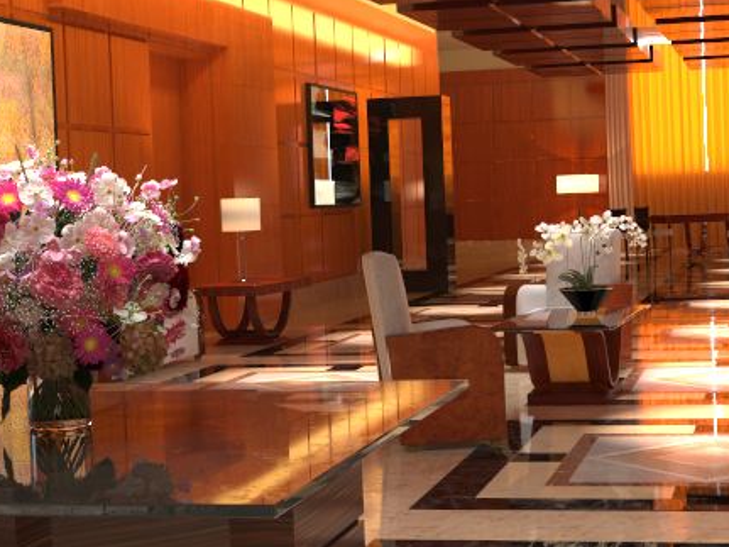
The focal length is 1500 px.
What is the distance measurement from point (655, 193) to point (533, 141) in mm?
2698

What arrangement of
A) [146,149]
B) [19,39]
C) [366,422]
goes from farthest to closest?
[146,149] → [19,39] → [366,422]

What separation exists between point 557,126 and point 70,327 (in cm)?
2737

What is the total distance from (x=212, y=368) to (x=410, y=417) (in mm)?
8097

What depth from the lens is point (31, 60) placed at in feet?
35.8

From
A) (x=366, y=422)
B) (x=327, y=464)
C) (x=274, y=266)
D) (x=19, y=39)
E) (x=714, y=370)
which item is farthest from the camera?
(x=274, y=266)

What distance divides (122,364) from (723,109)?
27100 millimetres

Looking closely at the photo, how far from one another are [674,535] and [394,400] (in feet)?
6.60

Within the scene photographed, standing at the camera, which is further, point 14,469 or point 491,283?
point 491,283

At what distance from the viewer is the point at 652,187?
29.5 meters

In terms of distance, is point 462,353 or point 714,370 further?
point 714,370

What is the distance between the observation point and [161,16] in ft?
42.5

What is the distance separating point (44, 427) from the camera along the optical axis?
3.45 m

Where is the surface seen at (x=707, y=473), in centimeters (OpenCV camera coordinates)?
(149, 86, 643)

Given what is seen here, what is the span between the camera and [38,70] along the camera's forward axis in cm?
1101

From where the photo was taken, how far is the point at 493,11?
1674cm

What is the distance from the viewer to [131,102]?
1268 cm

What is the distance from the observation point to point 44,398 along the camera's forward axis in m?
3.45

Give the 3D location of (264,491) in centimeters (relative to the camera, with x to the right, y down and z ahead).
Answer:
(-17, 38, 263)

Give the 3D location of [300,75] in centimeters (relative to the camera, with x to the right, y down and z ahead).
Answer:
(-73, -227, 1718)

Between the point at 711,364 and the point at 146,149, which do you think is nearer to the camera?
the point at 711,364

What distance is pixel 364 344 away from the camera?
12713 mm

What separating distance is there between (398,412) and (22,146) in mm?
7790
